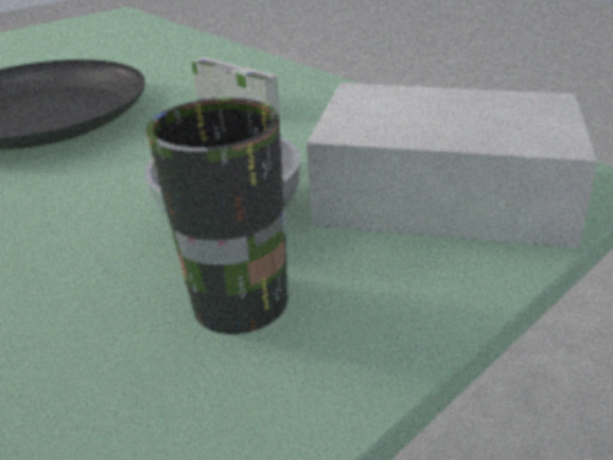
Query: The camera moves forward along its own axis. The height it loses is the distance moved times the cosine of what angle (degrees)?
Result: 56
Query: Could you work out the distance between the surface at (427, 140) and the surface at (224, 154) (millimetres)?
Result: 210
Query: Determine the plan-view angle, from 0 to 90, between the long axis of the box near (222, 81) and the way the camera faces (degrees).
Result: 47
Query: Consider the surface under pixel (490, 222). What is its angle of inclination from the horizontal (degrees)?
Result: 90
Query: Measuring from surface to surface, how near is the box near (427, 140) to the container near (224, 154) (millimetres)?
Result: 75
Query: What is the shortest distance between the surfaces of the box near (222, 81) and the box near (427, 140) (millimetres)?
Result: 138
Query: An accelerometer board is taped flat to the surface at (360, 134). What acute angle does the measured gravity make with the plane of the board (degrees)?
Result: 90
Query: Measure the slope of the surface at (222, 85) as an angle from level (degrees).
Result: 90
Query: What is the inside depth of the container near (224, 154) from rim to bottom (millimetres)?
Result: 145
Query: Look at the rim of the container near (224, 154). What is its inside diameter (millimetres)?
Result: 77
